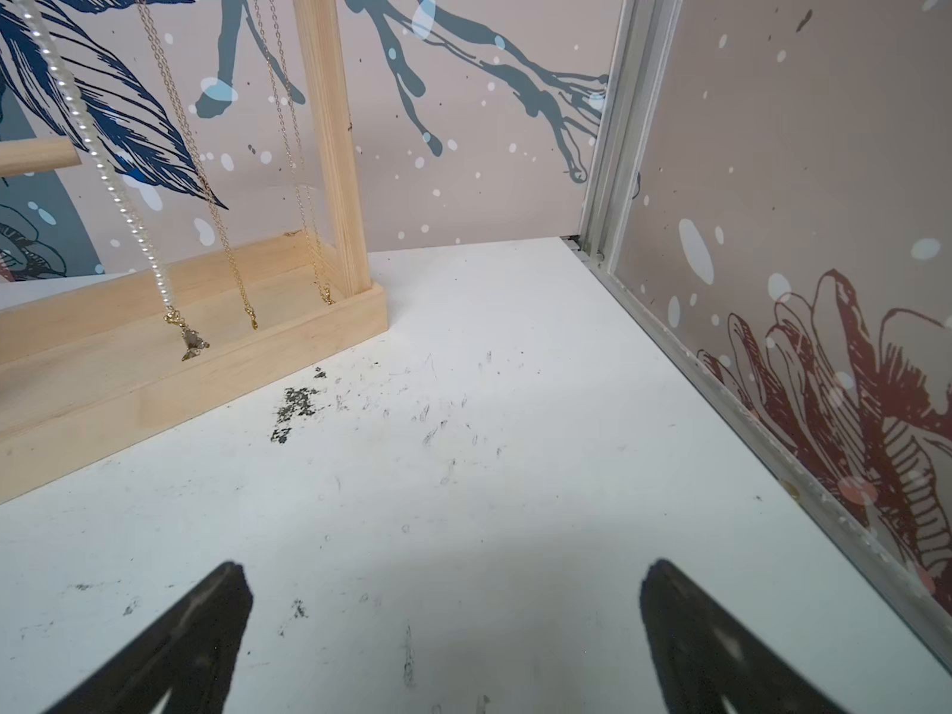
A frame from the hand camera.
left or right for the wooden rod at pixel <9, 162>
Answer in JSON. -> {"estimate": "left"}
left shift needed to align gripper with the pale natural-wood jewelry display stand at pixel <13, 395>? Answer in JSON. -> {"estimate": true}
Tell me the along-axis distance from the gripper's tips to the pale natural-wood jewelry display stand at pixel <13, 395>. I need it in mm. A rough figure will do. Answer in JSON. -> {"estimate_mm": 176}
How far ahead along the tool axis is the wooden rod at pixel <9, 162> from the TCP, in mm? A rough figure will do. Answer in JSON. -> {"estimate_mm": 166}
